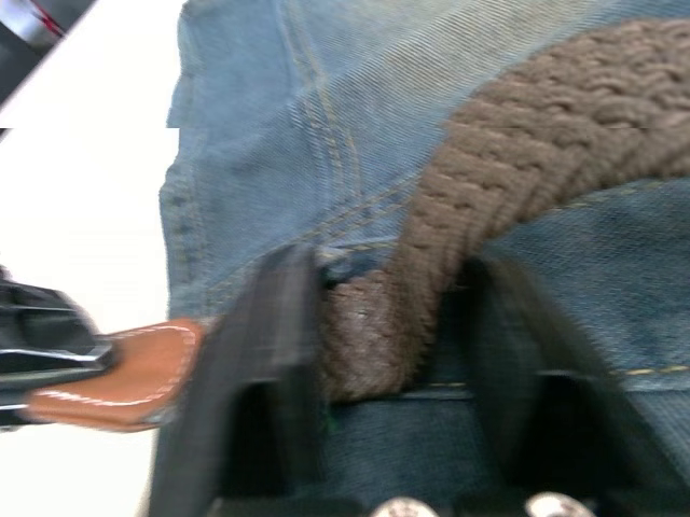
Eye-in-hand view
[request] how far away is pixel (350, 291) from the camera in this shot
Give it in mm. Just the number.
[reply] 85
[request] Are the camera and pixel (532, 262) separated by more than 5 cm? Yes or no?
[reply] yes
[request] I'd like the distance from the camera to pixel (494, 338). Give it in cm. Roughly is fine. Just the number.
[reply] 7
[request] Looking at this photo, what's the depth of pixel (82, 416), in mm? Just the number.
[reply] 84
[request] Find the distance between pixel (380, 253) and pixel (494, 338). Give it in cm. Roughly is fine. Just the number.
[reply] 4
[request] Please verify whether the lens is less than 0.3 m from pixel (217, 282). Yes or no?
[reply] yes
